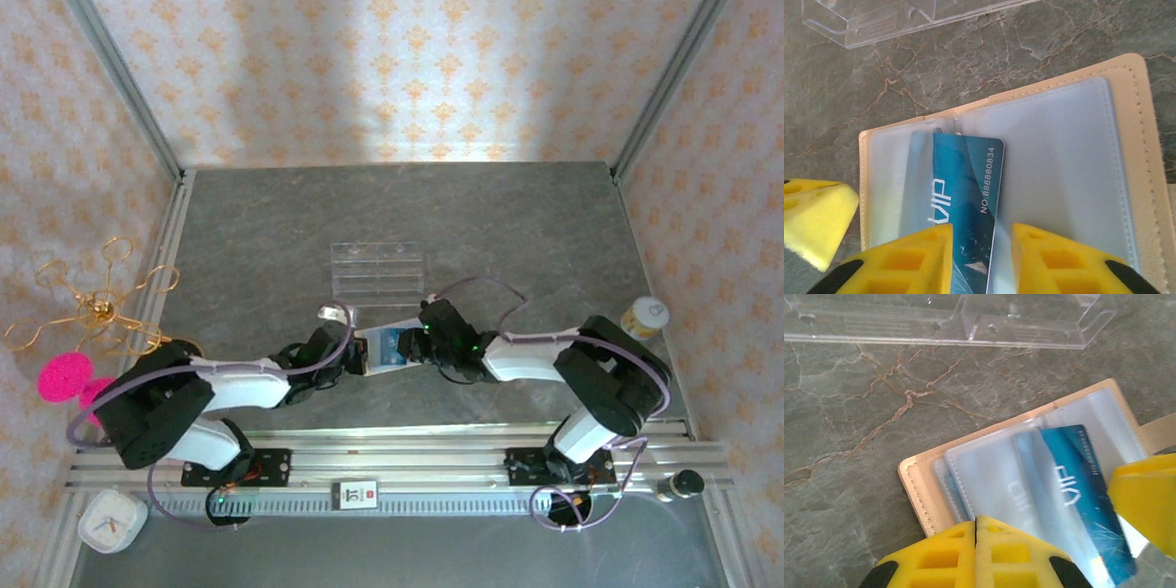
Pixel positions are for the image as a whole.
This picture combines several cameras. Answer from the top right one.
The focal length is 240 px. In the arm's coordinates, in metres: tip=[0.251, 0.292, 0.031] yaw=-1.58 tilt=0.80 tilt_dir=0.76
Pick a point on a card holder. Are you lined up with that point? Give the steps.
Card holder: pixel (1145, 153)
Spot straight below the gripper: (987, 233)
Gap right in the image ≈ 0.054 m
Gap up in the image ≈ 0.031 m
Image right, in the arm's axes = (cos(yaw), sin(yaw)) = (cos(-1.58), sin(-1.58)) = (-0.009, -1.000)
Image up, in the arm's axes = (-sin(yaw), cos(yaw)) = (1.000, -0.009)
Move = gap right · image right + gap up · image up = 0.054 · (-0.009, -1.000) + 0.031 · (1.000, -0.009) = (0.031, -0.054) m
Goal = tip + move = (0.251, 0.292) + (0.031, -0.054) = (0.282, 0.238) m
Distance to move = √(0.031² + (-0.054)²) = 0.062 m
Lined up (within 0.02 m)? 0.062 ≥ 0.02, so no
